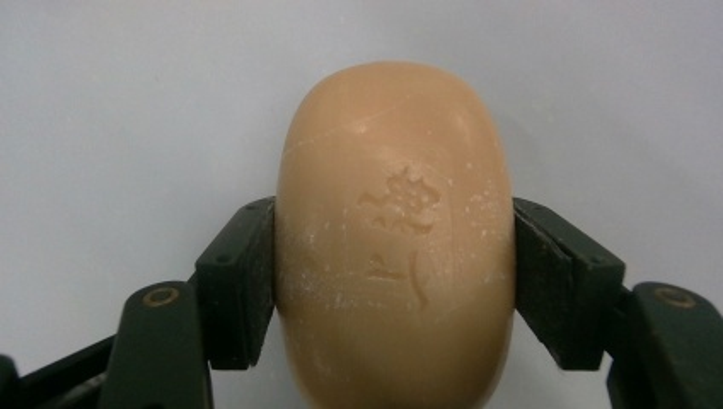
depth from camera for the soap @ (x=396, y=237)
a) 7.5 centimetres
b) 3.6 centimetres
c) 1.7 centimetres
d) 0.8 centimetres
a

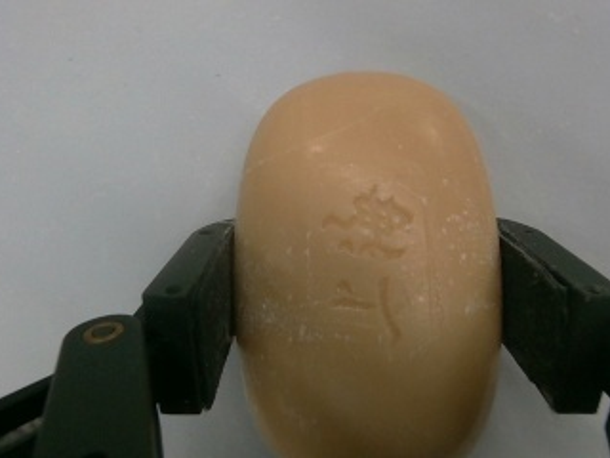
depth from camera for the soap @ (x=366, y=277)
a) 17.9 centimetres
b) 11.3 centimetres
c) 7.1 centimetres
c

